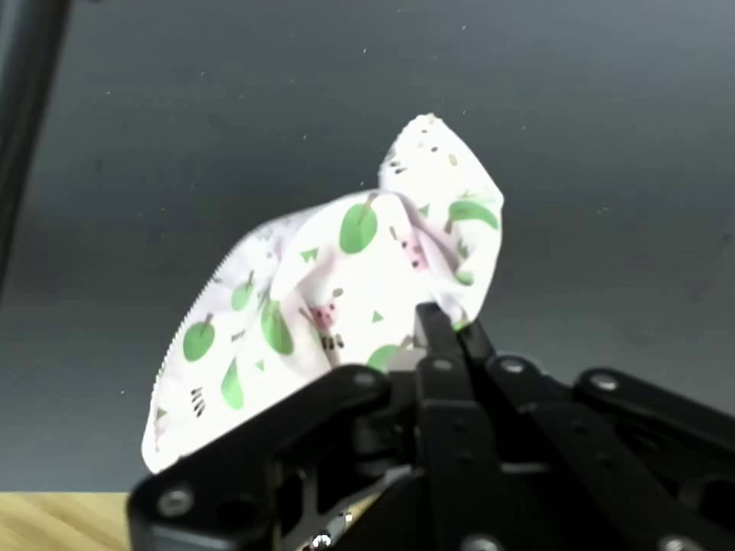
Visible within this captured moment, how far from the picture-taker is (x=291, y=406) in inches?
4.31

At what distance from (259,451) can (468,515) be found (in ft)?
0.125

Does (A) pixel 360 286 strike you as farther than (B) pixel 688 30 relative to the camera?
No

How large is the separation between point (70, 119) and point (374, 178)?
8.65 inches

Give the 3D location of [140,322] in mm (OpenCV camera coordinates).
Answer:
(-192, 40, 468)

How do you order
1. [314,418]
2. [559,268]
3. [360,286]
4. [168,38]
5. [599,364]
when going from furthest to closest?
[599,364]
[559,268]
[168,38]
[360,286]
[314,418]

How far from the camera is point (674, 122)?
1.470ft

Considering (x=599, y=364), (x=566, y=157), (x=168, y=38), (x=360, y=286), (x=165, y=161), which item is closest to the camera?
(x=360, y=286)

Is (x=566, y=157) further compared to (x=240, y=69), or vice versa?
(x=566, y=157)

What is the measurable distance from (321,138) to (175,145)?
0.346ft

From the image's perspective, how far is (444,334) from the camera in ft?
0.487

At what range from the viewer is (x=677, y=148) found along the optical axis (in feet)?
1.504

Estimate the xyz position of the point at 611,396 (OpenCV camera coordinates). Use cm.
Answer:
(5.0, 2.5, 11.8)

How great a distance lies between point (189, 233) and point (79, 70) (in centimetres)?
13.4

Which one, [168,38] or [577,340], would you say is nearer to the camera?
[168,38]

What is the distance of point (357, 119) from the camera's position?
41.1 cm

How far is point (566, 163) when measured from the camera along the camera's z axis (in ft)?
1.480

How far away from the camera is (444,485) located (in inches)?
3.23

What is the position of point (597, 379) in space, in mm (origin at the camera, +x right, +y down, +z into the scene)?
(50, 23, 124)

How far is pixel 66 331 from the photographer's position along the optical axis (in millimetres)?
462

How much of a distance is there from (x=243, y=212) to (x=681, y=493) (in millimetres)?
372

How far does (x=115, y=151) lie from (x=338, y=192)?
165mm

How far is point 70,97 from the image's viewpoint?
377mm
